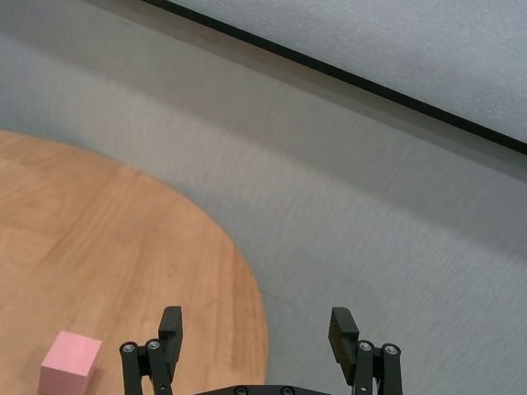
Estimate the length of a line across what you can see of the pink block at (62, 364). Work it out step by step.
True size ≈ 3.2 cm
Edges: (44, 359), (92, 373)
Apparent size = √((92 - 44)² + (373 - 359)²) = 50 px
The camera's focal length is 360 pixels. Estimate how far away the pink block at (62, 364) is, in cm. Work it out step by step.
Depth = focal length × true size / apparent size = 360 × 3.2 / 50 = 23.0 cm
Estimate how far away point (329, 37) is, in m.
0.44
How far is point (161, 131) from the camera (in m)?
0.56
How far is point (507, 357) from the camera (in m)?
0.55
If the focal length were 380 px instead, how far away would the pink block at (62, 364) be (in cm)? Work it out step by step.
Depth = focal length × true size / apparent size = 380 × 3.2 / 50 = 24.3 cm
